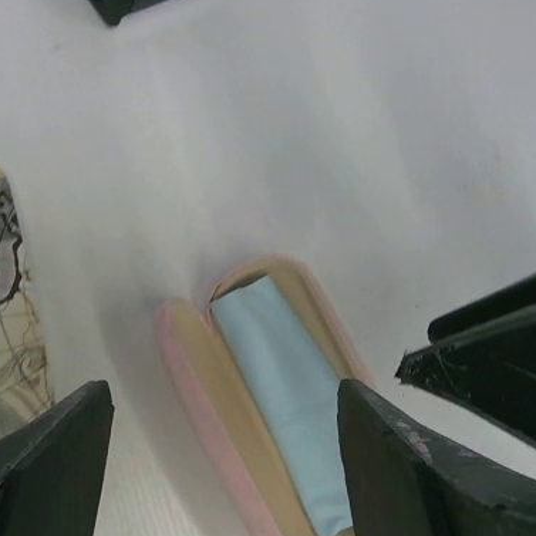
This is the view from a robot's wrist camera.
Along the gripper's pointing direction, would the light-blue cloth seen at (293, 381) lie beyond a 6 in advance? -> No
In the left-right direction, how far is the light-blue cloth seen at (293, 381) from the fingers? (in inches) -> right by 1.4
